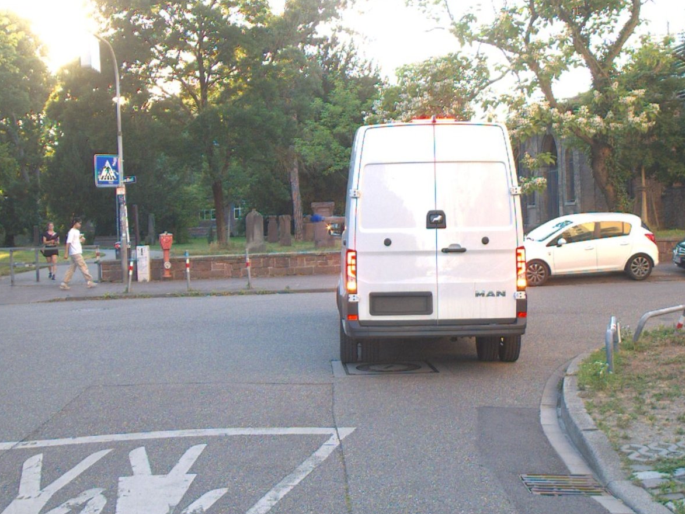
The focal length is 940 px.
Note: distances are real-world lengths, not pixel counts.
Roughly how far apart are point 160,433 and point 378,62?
62.7 metres

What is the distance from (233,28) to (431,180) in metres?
32.8

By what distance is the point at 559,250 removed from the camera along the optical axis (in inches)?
873

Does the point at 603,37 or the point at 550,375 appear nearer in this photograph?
the point at 550,375

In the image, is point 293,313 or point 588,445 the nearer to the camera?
point 588,445

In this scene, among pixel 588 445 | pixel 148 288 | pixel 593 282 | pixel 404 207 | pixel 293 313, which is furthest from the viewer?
pixel 148 288

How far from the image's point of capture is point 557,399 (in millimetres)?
8578

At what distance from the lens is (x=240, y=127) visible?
40.6m

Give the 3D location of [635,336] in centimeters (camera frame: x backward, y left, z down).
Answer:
(-1126, -348, 90)

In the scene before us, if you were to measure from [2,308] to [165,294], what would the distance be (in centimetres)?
376

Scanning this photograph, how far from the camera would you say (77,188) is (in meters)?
66.4

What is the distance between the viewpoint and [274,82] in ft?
138

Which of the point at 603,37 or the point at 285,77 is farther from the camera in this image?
the point at 285,77

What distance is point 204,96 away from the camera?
45854mm

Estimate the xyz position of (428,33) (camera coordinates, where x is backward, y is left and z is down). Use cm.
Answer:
(-2499, -229, -568)

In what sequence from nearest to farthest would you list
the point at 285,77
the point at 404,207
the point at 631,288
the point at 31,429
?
1. the point at 31,429
2. the point at 404,207
3. the point at 631,288
4. the point at 285,77

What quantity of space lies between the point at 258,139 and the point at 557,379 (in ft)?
108

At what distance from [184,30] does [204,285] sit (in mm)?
20052

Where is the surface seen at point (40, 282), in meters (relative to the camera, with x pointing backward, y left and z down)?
(-27.22, 8.71, 0.70)

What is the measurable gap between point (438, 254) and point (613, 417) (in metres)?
2.90

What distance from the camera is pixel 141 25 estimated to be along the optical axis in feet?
133

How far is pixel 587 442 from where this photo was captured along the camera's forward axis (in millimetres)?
6915

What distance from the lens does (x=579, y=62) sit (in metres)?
25.6
